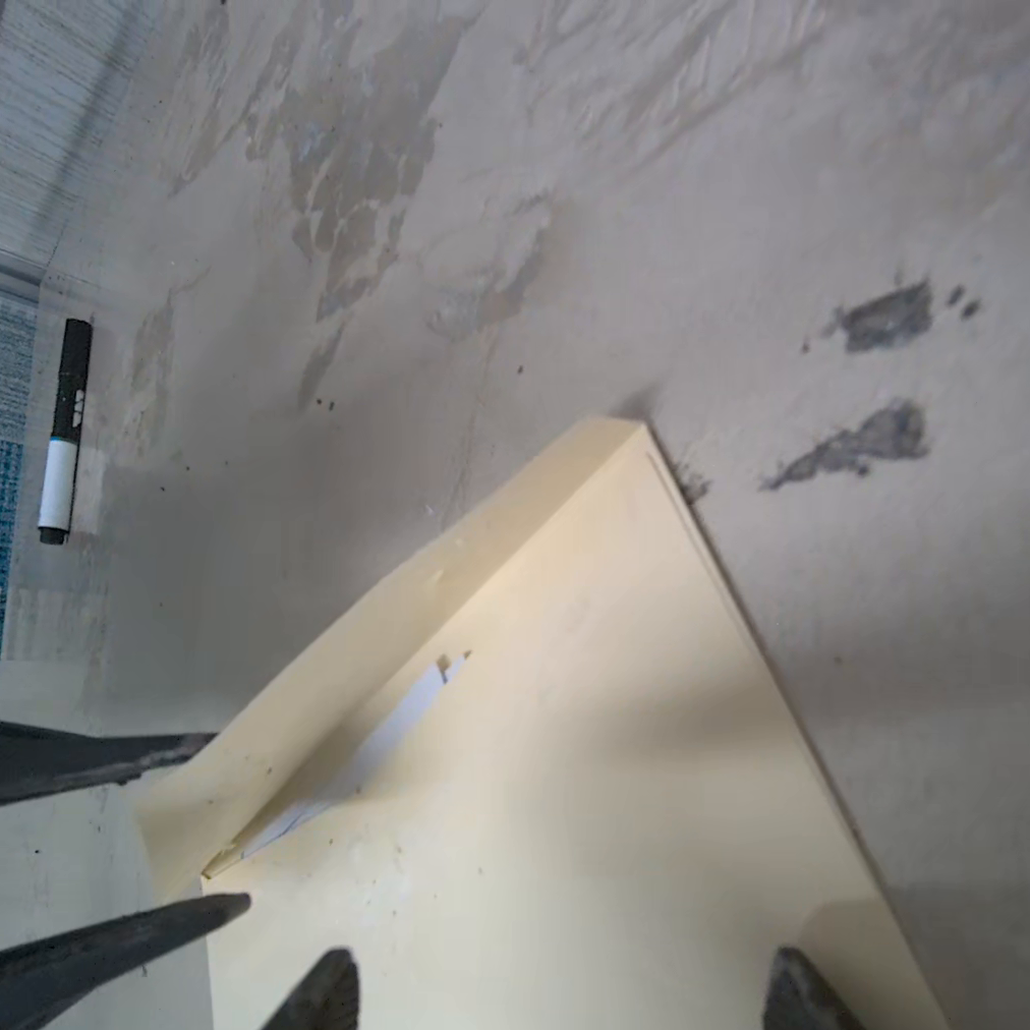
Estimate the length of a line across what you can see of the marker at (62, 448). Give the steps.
Actual size ≈ 14.9 cm
Opposite edges: (51, 544), (79, 319)
Apparent size = √((79 − 51)² + (544 − 319)²) = 227 px
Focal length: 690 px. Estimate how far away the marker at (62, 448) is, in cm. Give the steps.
Depth = focal length × actual size / apparent size = 690 × 14.9 / 227 = 45.3 cm
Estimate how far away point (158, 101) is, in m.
0.419
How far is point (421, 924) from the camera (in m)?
0.159
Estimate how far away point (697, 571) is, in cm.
11.9
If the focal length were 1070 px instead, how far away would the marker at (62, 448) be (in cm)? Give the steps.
Depth = focal length × actual size / apparent size = 1070 × 14.9 / 227 = 70.2 cm
